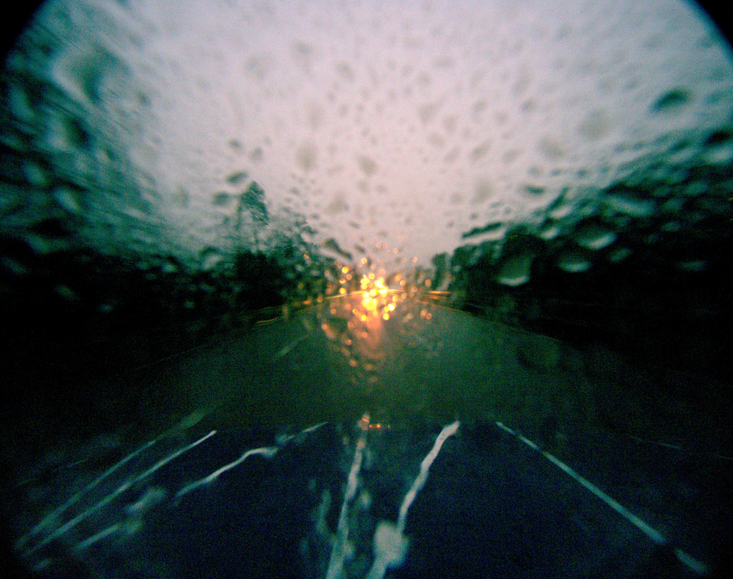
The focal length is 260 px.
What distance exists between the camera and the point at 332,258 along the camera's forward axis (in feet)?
256

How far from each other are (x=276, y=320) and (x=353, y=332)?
26.1 ft

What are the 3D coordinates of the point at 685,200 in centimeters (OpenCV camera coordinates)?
(2538, -731, 2059)

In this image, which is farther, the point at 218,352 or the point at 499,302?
the point at 499,302

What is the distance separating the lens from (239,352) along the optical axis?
7.57 m

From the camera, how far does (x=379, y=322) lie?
12.6 meters

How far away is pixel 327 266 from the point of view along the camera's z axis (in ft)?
260

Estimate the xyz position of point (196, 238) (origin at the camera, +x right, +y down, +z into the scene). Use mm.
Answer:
(-17563, -5518, 26436)

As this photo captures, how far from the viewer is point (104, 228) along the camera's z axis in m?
13.3

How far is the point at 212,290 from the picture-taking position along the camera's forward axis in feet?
75.2

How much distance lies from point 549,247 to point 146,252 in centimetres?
4702

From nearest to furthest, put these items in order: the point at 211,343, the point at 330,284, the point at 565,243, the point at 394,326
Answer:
1. the point at 211,343
2. the point at 394,326
3. the point at 565,243
4. the point at 330,284

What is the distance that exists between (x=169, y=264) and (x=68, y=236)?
14.4 feet

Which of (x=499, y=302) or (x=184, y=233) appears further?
(x=184, y=233)

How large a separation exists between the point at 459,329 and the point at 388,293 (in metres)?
64.6

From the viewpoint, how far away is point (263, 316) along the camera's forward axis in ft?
50.2

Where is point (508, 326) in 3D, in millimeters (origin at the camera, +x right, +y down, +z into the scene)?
(5685, 1365, 10376)

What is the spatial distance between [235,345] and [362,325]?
5177 mm

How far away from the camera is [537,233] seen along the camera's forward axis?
38947 mm

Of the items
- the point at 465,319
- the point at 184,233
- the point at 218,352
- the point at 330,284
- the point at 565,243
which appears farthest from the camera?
the point at 330,284

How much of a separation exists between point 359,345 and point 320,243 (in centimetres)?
7576

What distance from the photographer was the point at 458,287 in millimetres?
71023

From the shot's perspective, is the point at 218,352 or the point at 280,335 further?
the point at 280,335
